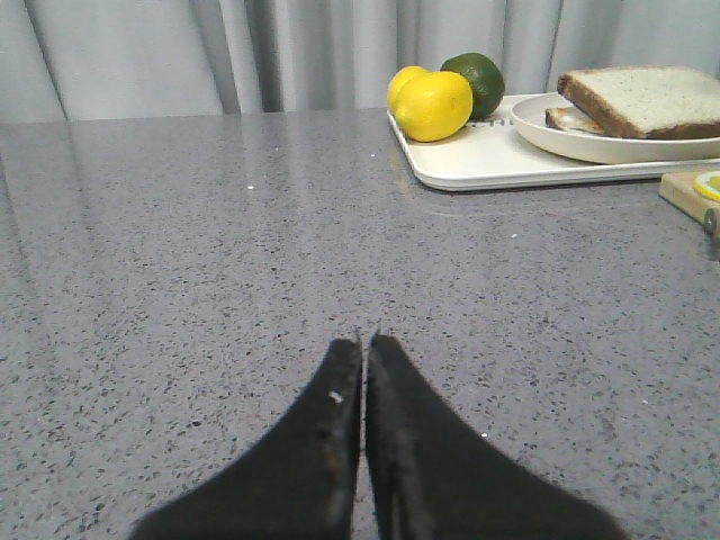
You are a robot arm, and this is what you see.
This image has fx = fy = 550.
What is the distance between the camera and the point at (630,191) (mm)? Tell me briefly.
The depth of the point at (630,191) is 399 millimeters.
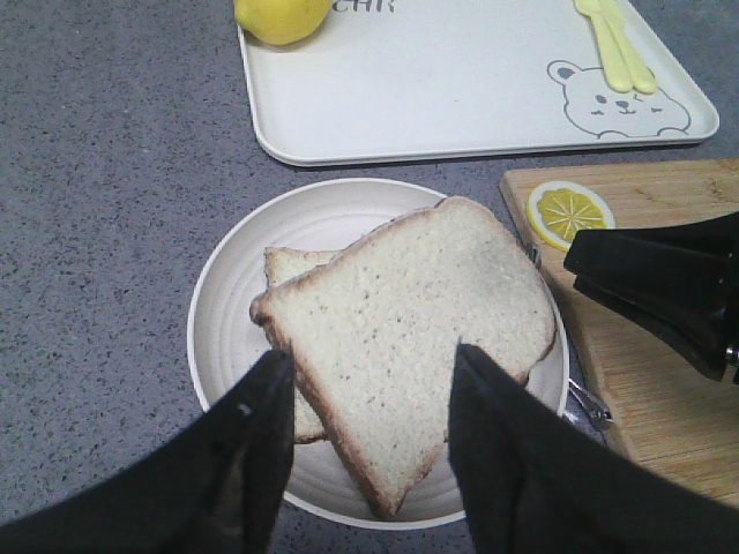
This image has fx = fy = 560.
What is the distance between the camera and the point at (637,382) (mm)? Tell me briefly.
The depth of the point at (637,382) is 310 millimeters.
